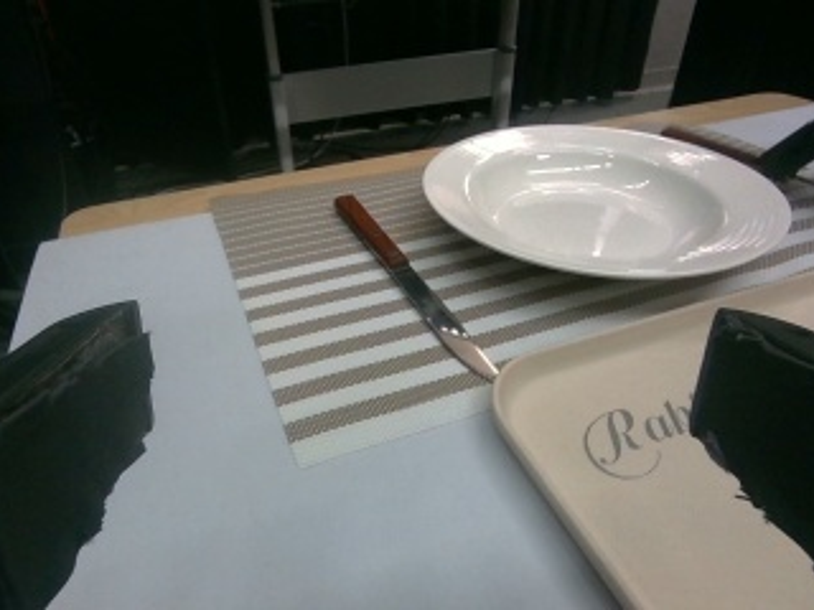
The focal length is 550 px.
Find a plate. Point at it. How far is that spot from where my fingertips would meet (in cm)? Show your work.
Where the fingertips would meet: at (418, 315), depth ~ 11.2 cm
Plate: at (606, 202), depth ~ 38.4 cm
Forward = object depth - fingertip depth = 38.4 - 11.2 = 27.2 cm
Right of the fingertips ~ 15.6 cm
Down from the fingertips ~ -7.5 cm
Total distance = sqrt(forward**2 + right**2 + down**2) = sqrt(27.2**2 + 15.6**2 + (-7.5)**2) = 32.2 cm
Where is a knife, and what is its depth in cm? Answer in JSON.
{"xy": [438, 316], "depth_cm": 29.6}
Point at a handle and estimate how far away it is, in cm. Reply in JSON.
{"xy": [352, 209], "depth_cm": 38.3}
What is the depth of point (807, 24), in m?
1.101
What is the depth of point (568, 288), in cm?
31.7
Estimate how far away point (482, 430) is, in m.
0.237
